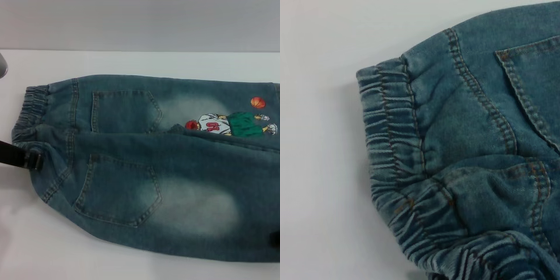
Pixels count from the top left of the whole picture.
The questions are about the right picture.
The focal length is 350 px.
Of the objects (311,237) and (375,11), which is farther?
(375,11)

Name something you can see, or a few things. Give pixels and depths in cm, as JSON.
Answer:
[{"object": "elastic waist", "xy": [395, 175], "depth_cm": 27.0}]

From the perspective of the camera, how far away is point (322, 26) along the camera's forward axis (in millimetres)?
343

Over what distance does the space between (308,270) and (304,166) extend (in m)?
0.08

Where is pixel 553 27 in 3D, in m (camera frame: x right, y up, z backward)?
(0.130, 0.110, -0.348)

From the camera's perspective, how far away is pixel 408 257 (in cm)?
23.8

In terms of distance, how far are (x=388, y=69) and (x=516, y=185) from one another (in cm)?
14.1

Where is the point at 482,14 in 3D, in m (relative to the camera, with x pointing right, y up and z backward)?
(0.060, 0.120, -0.343)

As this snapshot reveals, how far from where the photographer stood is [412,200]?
252 millimetres

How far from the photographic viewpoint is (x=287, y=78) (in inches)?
12.33

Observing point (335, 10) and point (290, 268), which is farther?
point (335, 10)

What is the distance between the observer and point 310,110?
0.984ft

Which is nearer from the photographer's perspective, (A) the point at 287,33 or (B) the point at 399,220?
(B) the point at 399,220

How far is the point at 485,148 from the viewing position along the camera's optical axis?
0.886ft

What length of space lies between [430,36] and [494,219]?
188 mm

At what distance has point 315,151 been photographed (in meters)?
0.28

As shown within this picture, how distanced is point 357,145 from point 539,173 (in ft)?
0.46

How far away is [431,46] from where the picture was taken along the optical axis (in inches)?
12.37
